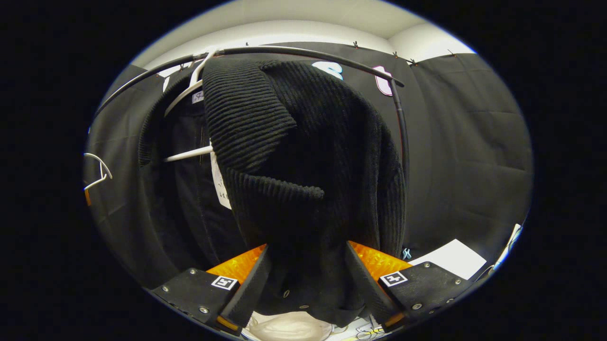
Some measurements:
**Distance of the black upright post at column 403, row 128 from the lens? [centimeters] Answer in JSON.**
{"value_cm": 30.1}

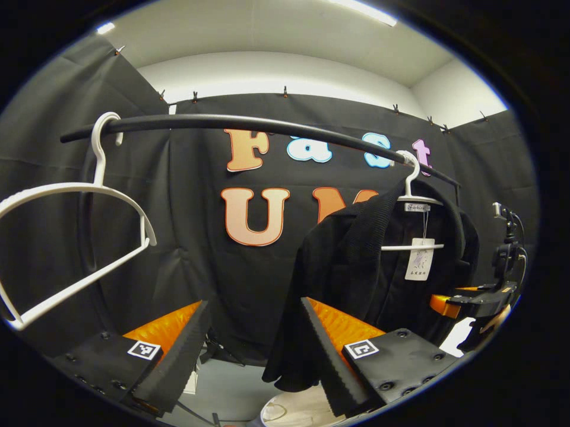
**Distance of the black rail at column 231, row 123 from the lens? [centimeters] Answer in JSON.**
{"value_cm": 18.6}

